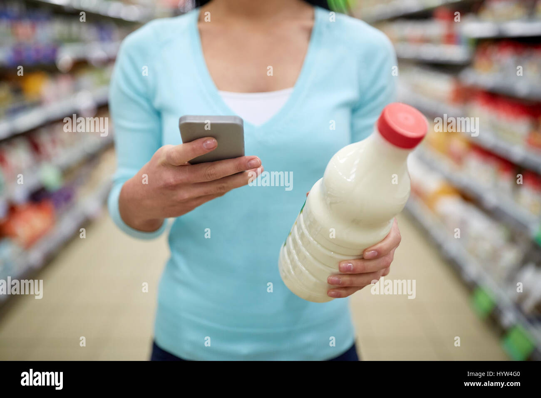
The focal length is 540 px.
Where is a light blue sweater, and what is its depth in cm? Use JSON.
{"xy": [246, 219], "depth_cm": 73.1}
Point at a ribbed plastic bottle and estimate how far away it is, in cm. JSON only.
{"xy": [351, 203], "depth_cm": 51.4}
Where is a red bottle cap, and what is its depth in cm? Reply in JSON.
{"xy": [402, 125], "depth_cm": 47.7}
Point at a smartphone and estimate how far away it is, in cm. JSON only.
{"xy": [216, 131], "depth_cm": 52.7}
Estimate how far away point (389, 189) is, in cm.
50.4
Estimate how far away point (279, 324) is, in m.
0.775
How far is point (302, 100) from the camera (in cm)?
68.9
